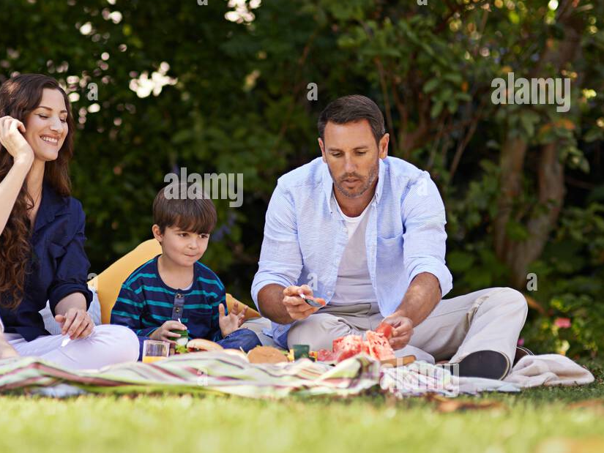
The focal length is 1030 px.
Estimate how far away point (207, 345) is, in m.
4.539
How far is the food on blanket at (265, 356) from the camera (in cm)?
452.7
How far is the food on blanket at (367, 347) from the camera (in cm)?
412.9
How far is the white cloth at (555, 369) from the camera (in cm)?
448.8
